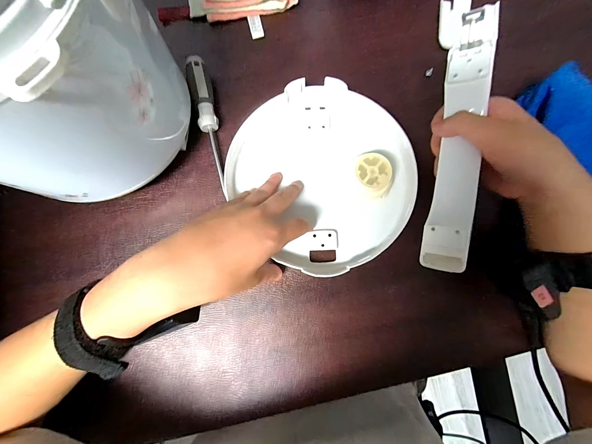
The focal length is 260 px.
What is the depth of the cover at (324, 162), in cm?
29.0
